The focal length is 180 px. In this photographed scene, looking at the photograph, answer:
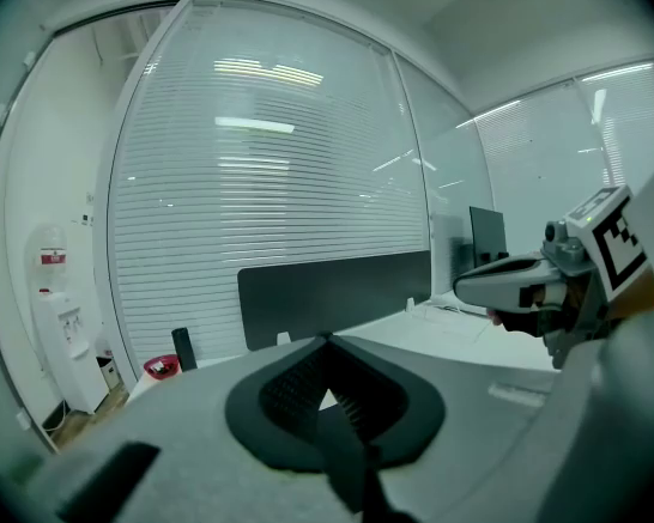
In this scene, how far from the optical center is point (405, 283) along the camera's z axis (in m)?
0.701

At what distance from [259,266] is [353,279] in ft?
0.977

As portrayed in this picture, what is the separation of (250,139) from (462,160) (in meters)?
1.392

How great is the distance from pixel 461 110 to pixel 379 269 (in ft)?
5.860

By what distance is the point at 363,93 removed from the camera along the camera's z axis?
0.617m

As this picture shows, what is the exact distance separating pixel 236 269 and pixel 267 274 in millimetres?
93

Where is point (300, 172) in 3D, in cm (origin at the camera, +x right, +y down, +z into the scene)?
(-8.4, -27.8, 52.5)

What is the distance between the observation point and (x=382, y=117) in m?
0.669

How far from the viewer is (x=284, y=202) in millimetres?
512

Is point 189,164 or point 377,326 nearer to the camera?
point 189,164

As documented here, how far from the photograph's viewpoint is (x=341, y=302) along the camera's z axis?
57.2 cm

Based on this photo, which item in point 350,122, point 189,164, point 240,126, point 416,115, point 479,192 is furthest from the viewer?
point 479,192

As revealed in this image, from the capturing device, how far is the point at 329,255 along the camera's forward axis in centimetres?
59.0

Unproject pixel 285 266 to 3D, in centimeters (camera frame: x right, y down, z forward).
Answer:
(-11.2, 1.4, 48.5)

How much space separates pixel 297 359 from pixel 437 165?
116.9 centimetres

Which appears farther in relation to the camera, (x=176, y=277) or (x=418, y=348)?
(x=418, y=348)

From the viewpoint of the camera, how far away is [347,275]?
575 mm

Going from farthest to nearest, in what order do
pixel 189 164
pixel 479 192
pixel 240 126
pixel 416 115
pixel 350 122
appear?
1. pixel 479 192
2. pixel 416 115
3. pixel 350 122
4. pixel 240 126
5. pixel 189 164

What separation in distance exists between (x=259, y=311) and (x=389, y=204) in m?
0.619

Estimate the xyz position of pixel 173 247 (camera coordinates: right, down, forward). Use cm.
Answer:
(-40.3, -3.3, 38.6)

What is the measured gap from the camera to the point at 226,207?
0.441 meters

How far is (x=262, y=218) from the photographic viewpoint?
0.488 m

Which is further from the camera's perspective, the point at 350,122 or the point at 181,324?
the point at 350,122
